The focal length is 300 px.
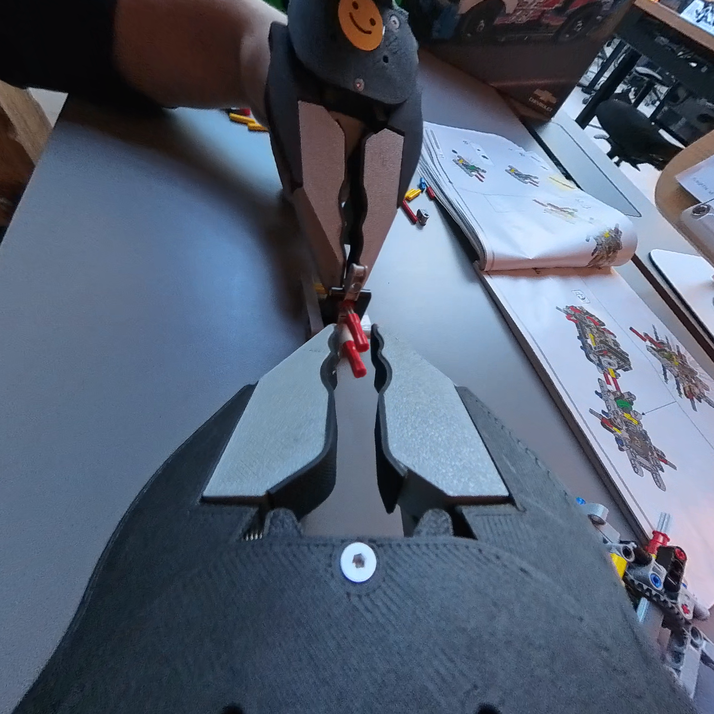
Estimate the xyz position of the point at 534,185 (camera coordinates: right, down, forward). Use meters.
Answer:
(0.219, -0.212, 0.369)

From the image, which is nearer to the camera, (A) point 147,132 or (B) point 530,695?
(B) point 530,695

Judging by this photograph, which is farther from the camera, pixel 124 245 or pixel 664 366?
pixel 664 366

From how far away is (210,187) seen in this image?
236mm

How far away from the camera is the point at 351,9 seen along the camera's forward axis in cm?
15.2

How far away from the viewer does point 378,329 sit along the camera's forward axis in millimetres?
129

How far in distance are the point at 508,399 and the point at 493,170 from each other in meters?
0.316

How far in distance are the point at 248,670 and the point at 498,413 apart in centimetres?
19.9

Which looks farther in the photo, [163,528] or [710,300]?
[710,300]

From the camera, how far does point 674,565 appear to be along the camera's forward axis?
15.6 cm

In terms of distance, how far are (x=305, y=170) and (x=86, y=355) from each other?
14.8 cm

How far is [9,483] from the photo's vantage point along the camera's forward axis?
0.122 meters

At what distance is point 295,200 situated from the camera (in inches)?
6.42

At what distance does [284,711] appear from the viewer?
36 millimetres

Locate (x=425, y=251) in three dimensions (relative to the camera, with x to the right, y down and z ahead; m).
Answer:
(0.062, -0.095, 0.270)

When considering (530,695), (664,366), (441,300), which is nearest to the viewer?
(530,695)

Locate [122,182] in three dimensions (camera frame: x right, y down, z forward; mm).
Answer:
(-168, -125, 215)

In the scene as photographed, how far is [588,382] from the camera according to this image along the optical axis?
0.775 ft

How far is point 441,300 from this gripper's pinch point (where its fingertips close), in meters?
0.120

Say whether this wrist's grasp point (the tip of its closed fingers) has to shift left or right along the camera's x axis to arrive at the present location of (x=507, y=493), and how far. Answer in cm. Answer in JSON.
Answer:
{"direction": "right", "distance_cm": 3.3}

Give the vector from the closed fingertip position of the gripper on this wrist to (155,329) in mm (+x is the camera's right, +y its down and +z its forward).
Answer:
(-114, -1, 17)

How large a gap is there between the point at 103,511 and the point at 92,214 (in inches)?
7.29

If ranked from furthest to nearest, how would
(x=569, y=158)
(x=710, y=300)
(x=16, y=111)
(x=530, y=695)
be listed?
1. (x=16, y=111)
2. (x=569, y=158)
3. (x=710, y=300)
4. (x=530, y=695)

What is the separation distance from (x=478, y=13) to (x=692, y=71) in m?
1.621

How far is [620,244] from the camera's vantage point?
309mm

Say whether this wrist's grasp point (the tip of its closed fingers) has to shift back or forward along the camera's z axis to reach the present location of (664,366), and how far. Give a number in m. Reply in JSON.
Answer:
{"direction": "forward", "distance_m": 0.120}

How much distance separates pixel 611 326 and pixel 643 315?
0.059 m
